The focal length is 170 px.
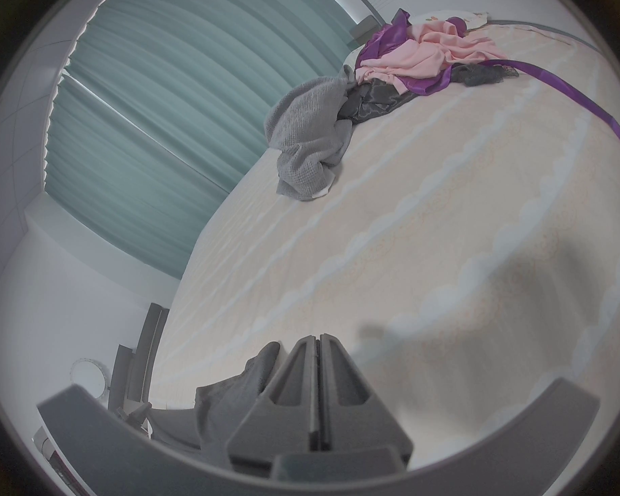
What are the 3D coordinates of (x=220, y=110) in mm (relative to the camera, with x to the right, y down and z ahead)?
(-686, -1037, 1033)

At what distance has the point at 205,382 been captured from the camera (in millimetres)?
211

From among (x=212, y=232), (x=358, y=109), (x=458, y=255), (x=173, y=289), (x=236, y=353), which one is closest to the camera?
(x=458, y=255)

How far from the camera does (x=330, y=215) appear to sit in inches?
7.84

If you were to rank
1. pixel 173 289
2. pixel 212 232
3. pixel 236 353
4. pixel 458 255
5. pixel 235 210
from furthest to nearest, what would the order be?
pixel 173 289, pixel 212 232, pixel 235 210, pixel 236 353, pixel 458 255

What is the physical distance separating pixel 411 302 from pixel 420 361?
0.117 feet

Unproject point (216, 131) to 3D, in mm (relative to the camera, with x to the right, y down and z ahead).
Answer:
(-747, -918, 1136)

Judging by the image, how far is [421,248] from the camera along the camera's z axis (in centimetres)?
10.9

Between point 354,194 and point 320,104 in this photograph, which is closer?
point 354,194

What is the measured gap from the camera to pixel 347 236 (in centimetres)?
16.5

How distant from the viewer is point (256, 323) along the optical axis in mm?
195

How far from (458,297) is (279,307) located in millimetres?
160

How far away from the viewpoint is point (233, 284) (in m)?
0.295

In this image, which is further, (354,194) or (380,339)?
(354,194)

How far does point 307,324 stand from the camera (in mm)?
145

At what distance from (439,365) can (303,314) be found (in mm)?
113

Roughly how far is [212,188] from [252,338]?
1.665 m

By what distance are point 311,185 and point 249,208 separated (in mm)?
313

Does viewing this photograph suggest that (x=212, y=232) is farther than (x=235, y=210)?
Yes

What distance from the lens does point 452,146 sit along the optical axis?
0.121 m

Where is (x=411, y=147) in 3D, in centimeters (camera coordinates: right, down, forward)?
(11.1, -11.0, 15.9)

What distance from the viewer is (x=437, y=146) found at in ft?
0.439

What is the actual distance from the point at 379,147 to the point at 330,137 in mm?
93
